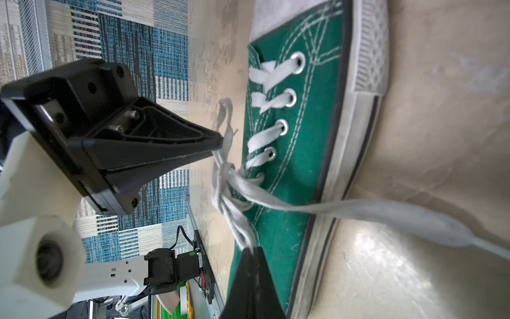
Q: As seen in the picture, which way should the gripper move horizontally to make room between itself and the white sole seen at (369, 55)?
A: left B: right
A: A
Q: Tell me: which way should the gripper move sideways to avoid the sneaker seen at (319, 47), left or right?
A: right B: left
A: B
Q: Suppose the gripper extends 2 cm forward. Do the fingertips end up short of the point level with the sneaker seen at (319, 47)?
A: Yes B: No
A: A
